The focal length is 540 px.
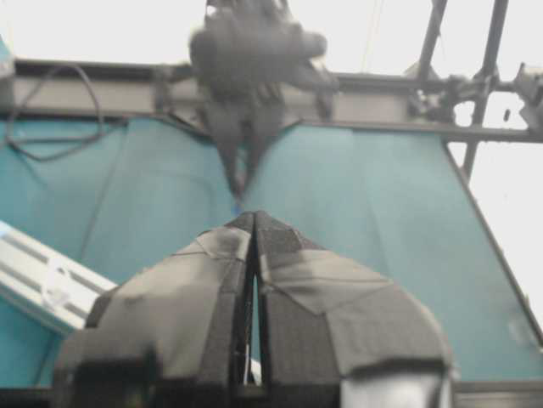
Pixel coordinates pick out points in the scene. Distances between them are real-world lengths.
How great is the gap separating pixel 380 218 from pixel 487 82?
340 mm

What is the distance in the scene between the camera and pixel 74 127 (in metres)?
0.779

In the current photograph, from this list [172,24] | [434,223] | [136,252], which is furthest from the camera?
[172,24]

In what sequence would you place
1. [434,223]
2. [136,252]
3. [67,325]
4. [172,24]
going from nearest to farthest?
[67,325]
[136,252]
[434,223]
[172,24]

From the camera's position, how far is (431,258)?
614 mm

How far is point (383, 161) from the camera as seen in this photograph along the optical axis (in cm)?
76.3

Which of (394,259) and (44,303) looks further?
(394,259)

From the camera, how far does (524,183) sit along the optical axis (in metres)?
0.747

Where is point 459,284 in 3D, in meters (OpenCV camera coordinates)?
(0.215, 0.091, 0.586)

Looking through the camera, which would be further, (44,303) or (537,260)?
(537,260)

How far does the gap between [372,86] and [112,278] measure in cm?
57.9

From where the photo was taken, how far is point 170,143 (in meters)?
0.759

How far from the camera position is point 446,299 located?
0.567 m

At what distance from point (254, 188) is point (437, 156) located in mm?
283

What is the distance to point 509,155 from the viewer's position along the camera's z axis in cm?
80.2

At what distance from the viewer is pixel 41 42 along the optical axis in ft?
4.105

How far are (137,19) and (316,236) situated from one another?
2.741ft

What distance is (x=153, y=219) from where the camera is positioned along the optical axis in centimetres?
63.1

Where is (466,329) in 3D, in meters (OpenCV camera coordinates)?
(0.204, 0.129, 0.537)

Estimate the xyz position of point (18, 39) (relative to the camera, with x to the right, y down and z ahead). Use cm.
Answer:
(-56.4, -37.2, 124.8)

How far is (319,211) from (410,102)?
336 millimetres

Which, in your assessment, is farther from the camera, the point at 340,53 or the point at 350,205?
the point at 340,53

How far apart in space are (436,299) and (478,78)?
17.10 inches
